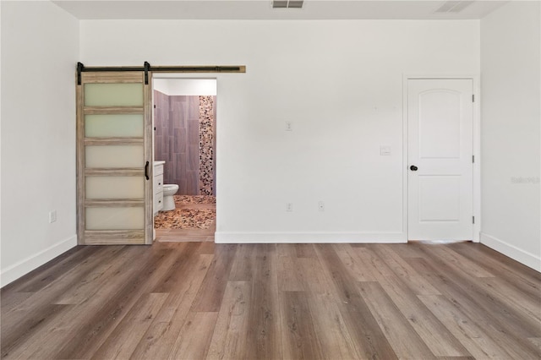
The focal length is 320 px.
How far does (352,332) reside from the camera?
2.07 meters

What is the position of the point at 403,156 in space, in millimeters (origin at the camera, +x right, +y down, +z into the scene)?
(1705, -298, 4160)

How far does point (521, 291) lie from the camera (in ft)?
8.83

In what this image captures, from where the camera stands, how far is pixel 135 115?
4113mm

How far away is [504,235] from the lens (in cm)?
373

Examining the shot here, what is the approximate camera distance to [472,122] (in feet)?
13.6

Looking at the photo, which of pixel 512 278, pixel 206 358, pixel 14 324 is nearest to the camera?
pixel 206 358

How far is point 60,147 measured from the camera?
3725mm

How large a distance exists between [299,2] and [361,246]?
2935 mm

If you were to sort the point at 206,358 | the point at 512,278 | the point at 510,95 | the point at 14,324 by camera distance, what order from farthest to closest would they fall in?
the point at 510,95, the point at 512,278, the point at 14,324, the point at 206,358

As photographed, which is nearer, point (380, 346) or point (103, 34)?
point (380, 346)

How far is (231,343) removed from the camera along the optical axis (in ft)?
6.41

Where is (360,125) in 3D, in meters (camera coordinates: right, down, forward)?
(1.15, -0.70, 4.14)

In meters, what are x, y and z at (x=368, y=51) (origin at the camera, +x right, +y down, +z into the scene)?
(1.23, -1.62, 4.10)

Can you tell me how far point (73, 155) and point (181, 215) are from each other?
7.41 feet

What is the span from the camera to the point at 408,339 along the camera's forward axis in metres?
1.99

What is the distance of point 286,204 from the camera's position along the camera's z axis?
4188 mm

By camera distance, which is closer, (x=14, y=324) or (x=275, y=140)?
(x=14, y=324)

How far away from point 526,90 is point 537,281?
1.93 metres

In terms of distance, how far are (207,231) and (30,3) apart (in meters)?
3.27

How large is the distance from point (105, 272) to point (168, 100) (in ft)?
18.0

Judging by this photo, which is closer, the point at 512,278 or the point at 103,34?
the point at 512,278

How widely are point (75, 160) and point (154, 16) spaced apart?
2.02 meters
